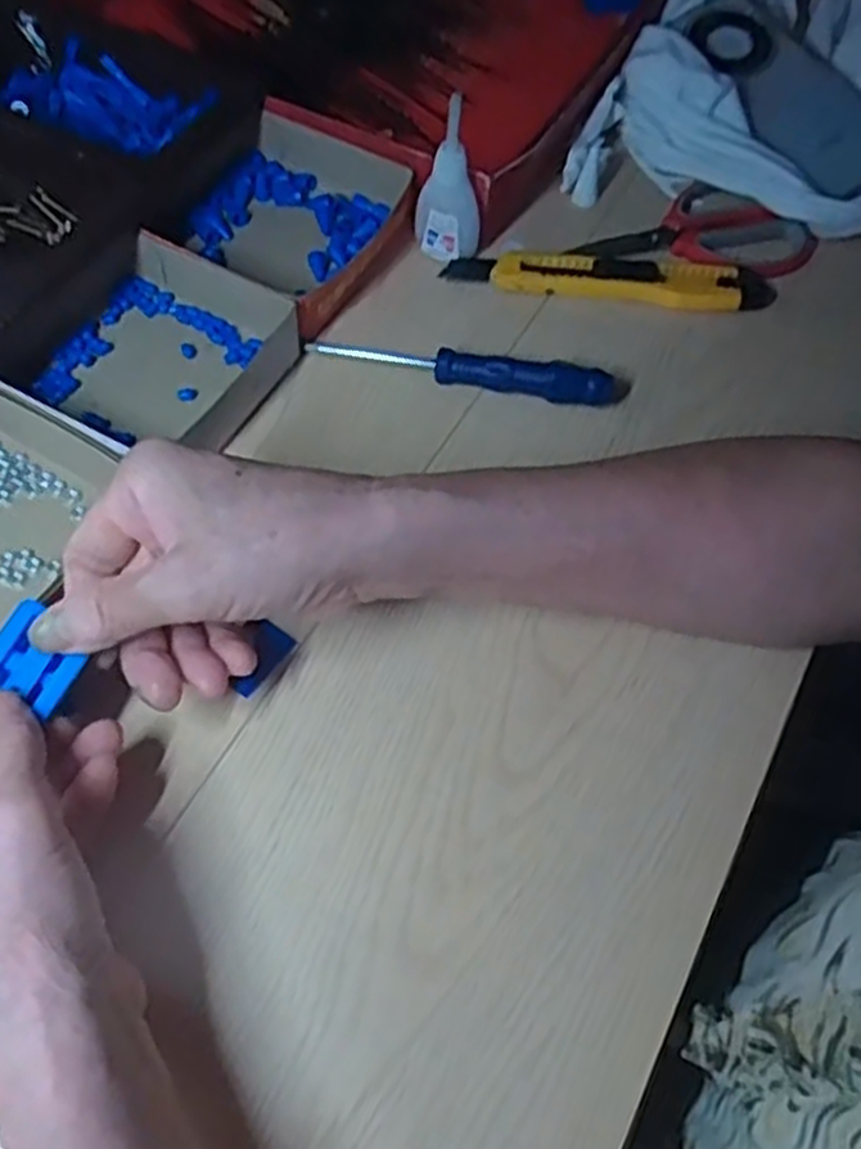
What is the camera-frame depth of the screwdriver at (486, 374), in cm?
45.8
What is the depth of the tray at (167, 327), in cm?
45.0
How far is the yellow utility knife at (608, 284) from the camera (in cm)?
50.5
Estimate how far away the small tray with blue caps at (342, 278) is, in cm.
49.6
